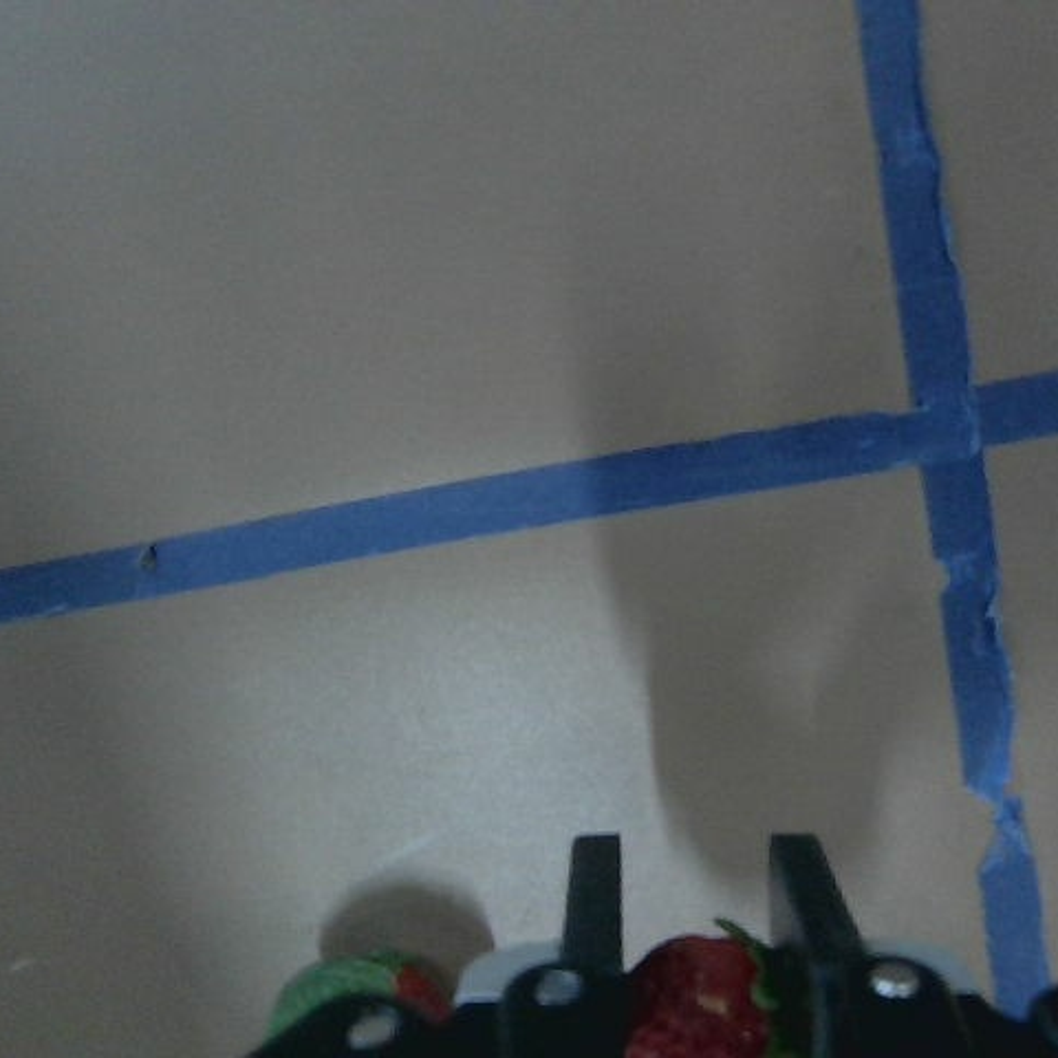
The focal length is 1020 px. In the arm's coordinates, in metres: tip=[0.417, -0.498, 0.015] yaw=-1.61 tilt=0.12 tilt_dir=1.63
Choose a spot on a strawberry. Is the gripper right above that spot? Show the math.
Strawberry: at (715, 997)
Where the gripper would land: (695, 900)
Offset right in the image ≈ 0.004 m
Offset up in the image ≈ 0.001 m
Image right, in the arm's axes = (cos(yaw), sin(yaw)) = (cos(-1.61), sin(-1.61)) = (-0.039, -0.999)
Image up, in the arm's axes = (-sin(yaw), cos(yaw)) = (0.999, -0.039)
Move = offset right * image right + offset up * image up = 0.004 * (-0.039, -0.999) + 0.001 * (0.999, -0.039) = (0.001, -0.004) m
Goal = tip + move = (0.417, -0.498) + (0.001, -0.004) = (0.418, -0.502) m
Length of the move = sqrt(0.001^2 + (-0.004)^2) = 0.004 m
Lined up (within 0.02 m)? 0.004 < 0.02, so yes
